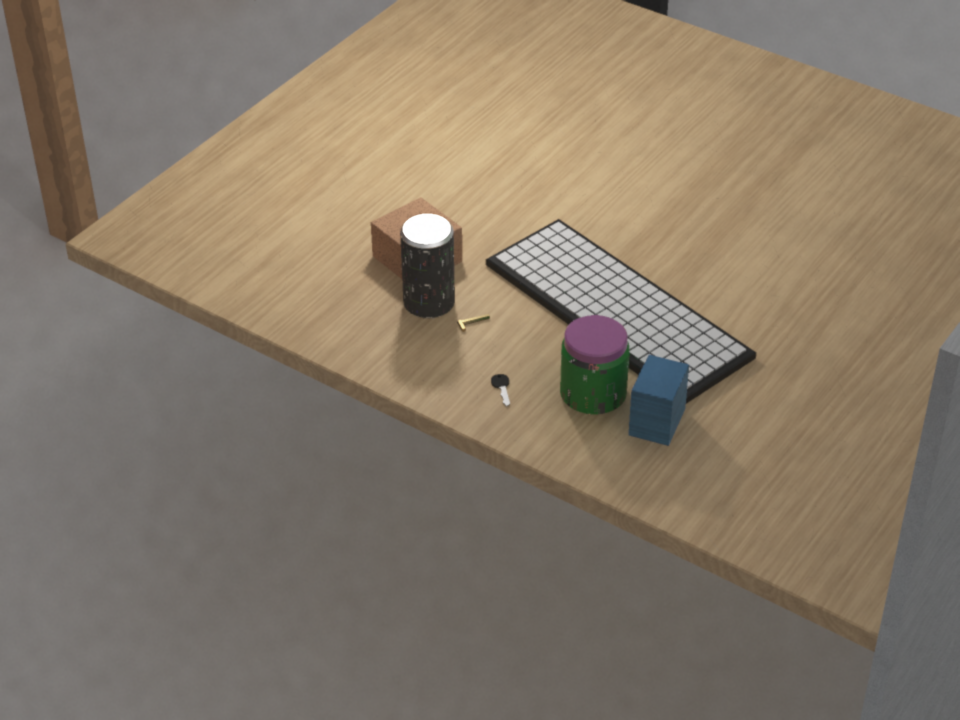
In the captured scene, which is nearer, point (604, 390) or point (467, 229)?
point (604, 390)

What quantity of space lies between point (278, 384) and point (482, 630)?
70.0cm

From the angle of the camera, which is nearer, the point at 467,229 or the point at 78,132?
the point at 467,229

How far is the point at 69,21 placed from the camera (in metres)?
4.387

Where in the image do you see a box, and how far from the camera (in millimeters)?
[658,400], 2137 millimeters

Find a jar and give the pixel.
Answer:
(594, 364)

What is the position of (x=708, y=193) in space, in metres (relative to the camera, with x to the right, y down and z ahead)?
(0.313, -0.228, 2.543)

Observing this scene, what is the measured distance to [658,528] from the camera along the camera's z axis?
2083mm

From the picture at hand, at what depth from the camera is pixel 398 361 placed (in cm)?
229.2

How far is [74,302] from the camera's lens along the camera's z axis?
142.69 inches

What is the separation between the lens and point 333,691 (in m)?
2.918

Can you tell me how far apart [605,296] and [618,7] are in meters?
0.722

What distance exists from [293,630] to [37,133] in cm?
119.0

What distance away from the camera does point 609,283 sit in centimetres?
237.5

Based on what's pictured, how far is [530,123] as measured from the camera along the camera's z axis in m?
2.669

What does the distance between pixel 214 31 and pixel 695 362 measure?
239.6cm

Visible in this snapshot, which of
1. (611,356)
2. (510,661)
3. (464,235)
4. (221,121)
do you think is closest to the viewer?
(611,356)

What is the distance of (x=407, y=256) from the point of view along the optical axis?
7.519ft

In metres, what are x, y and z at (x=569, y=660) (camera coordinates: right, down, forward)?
(0.143, 0.480, 2.961)
